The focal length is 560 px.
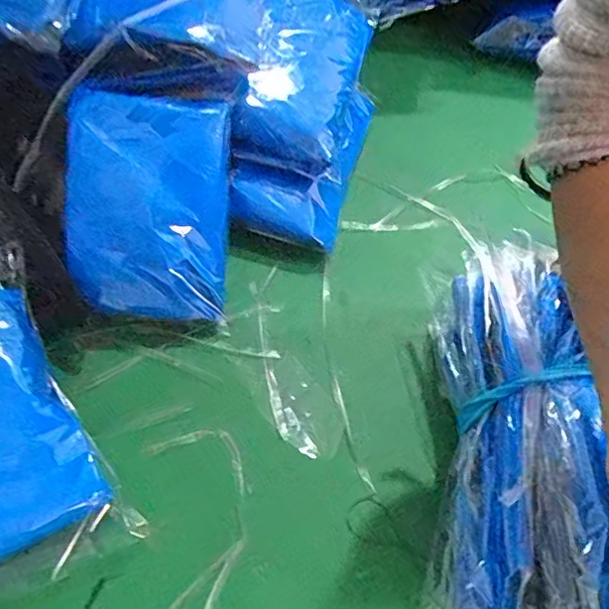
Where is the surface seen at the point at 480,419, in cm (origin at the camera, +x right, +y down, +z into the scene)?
(14.6, 9.5, 46.3)

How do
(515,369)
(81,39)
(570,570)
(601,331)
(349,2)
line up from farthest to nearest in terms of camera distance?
(349,2) → (81,39) → (515,369) → (570,570) → (601,331)

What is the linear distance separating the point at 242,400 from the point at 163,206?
0.212 m

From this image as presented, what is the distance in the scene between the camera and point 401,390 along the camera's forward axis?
0.577m

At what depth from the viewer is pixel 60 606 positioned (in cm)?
45.9

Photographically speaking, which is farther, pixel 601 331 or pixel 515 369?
pixel 515 369

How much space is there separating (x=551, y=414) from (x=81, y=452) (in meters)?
0.383

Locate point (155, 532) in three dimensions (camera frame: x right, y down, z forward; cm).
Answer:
(-13.1, 20.0, 48.8)

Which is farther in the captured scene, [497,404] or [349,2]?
[349,2]

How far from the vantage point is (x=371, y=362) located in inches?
23.42

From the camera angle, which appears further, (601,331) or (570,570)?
(570,570)

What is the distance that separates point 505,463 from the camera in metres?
0.414

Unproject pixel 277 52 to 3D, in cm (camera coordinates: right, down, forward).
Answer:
(-3.1, -28.4, 62.7)

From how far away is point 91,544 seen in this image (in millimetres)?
478

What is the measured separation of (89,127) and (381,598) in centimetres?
50.2

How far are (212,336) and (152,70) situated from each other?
0.272 m

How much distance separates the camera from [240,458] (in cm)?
53.3

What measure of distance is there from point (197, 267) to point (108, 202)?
106 millimetres

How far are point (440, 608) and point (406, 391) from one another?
0.206 m

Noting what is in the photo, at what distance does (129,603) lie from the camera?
1.528ft

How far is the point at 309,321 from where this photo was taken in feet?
2.028

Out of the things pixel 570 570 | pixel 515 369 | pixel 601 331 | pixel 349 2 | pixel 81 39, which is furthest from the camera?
pixel 349 2

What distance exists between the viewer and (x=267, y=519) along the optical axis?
0.509 m
